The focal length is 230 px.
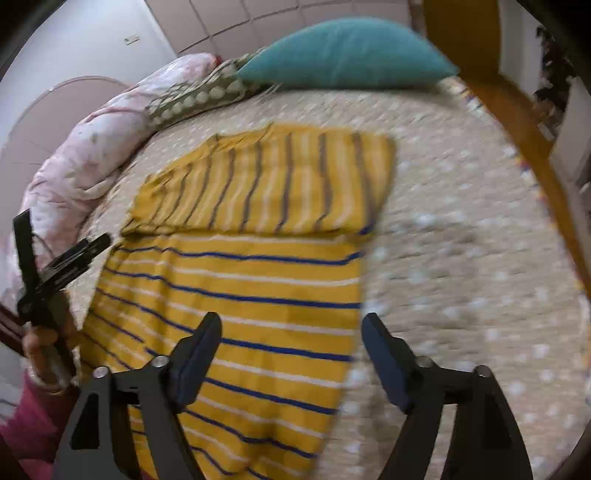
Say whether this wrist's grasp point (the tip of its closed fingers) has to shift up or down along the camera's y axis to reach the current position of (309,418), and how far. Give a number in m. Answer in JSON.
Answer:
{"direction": "down", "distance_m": 0.085}

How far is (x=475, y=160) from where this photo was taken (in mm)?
203

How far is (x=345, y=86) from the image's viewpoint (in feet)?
1.119

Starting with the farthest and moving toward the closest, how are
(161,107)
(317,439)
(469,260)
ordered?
1. (161,107)
2. (469,260)
3. (317,439)

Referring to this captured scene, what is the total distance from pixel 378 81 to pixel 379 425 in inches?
19.44

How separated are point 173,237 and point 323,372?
0.801 ft

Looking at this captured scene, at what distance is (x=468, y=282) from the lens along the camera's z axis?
155 millimetres

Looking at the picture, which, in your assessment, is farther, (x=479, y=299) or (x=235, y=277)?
(x=235, y=277)

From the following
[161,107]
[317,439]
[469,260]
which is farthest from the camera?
[161,107]

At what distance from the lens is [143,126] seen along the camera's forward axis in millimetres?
563

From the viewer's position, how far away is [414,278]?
0.573 feet

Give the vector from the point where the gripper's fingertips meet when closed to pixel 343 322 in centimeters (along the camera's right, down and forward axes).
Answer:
(3.9, 1.7, 3.9)

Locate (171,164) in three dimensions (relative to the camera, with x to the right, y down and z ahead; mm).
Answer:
(-245, -183, 391)

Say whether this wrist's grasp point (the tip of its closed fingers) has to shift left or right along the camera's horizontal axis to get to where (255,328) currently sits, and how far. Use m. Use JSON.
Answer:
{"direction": "left", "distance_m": 0.032}

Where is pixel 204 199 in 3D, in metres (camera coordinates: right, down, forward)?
(-0.117, -0.074, 0.281)

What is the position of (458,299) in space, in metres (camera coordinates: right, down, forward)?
(0.142, 0.038, 0.152)

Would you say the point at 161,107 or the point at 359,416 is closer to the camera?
the point at 359,416

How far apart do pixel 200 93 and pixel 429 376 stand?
25.82 inches

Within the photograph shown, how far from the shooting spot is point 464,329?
139mm

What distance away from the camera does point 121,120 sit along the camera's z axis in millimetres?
480

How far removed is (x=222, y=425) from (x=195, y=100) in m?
0.665

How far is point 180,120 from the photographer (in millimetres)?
554

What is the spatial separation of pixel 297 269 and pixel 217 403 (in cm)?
14.5

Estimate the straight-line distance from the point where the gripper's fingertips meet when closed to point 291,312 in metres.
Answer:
0.058

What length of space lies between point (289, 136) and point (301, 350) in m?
0.247

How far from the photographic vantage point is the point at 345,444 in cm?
12.9

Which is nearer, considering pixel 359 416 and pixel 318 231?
pixel 359 416
